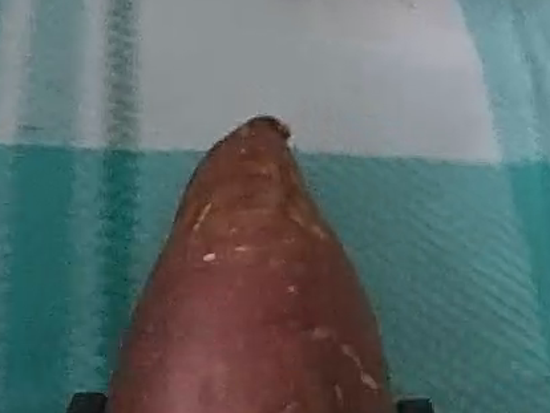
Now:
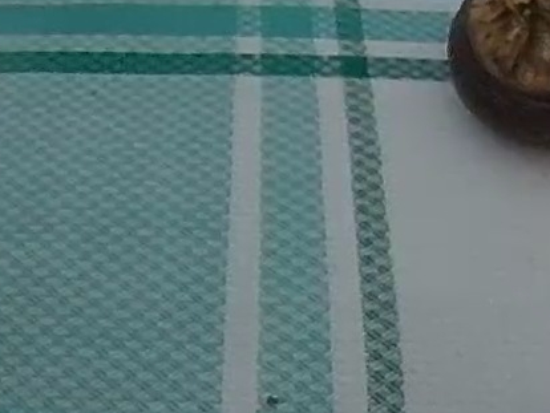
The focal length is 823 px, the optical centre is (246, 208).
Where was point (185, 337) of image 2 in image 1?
out of view
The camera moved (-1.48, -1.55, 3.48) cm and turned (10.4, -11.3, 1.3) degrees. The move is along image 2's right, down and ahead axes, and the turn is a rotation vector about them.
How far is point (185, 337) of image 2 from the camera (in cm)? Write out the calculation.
In image 1: out of view, so can't triangulate
Estimated depth ≈ 12.8 cm
